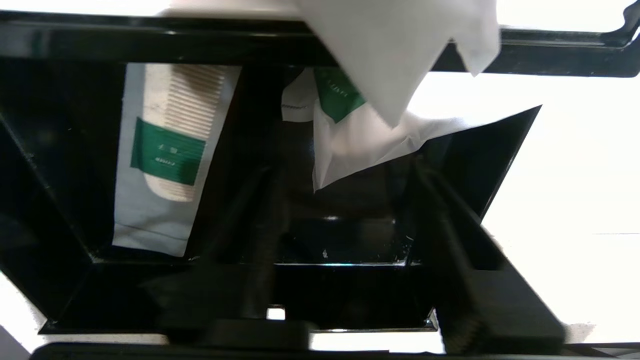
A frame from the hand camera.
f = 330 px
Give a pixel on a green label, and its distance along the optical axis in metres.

<165, 160>, 0.145 metres

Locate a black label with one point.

I can't find the black label in this picture.

